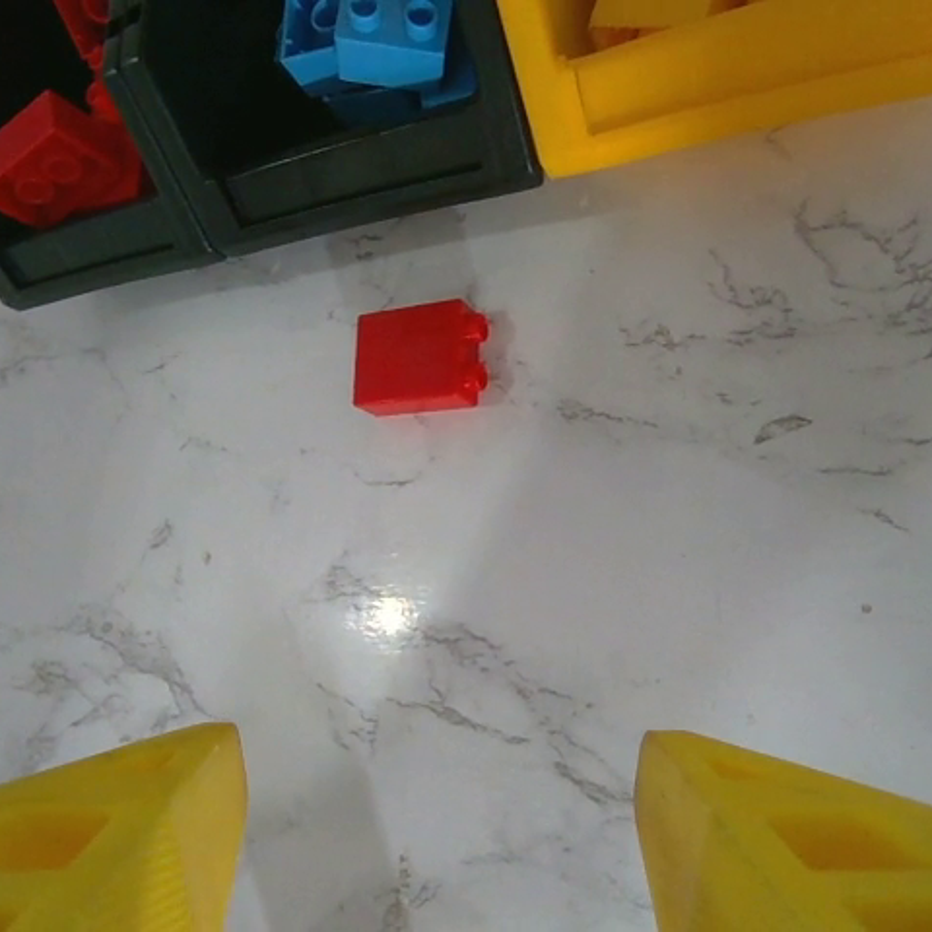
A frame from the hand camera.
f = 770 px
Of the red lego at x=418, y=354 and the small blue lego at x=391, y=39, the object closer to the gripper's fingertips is the red lego.
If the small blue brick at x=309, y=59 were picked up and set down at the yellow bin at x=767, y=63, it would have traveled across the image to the right.
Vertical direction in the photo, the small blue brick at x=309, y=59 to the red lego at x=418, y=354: down.
